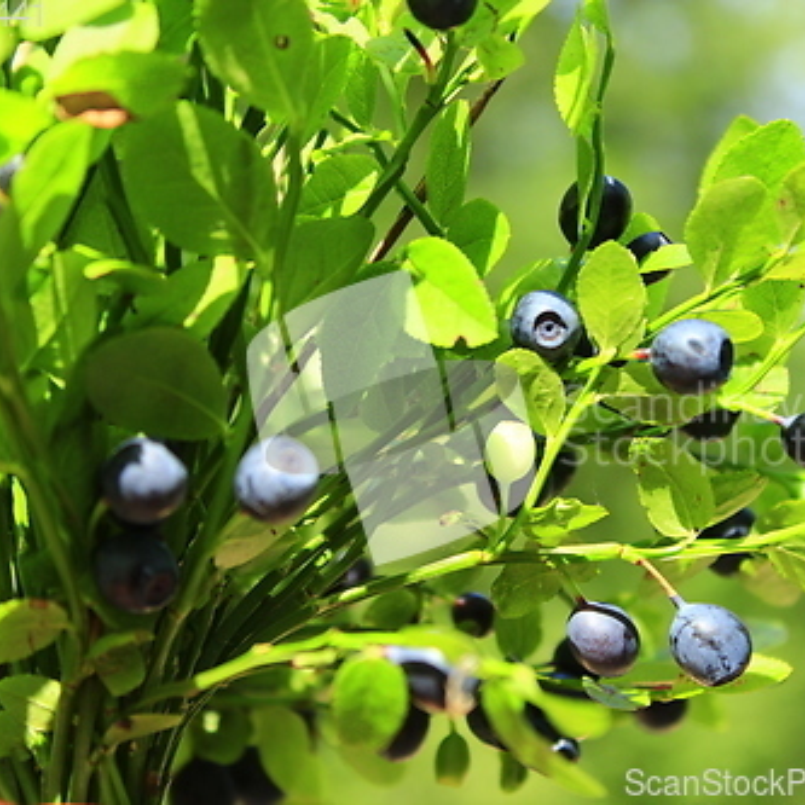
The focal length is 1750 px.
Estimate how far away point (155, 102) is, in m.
0.160
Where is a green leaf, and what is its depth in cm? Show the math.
Position in the image: (201, 182)
Endpoints: (131, 124), (269, 242)
Apparent span = sqrt((269 - 131)^2 + (242 - 124)^2) = 182 px
Actual span ≈ 1.7 cm
Depth = focal length * actual span / apparent span = 1750 * 1.7 / 182 = 16.3 cm
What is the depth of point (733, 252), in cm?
19.0
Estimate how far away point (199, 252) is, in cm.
17.1
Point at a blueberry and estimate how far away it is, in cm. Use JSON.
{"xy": [143, 482], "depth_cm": 16.2}
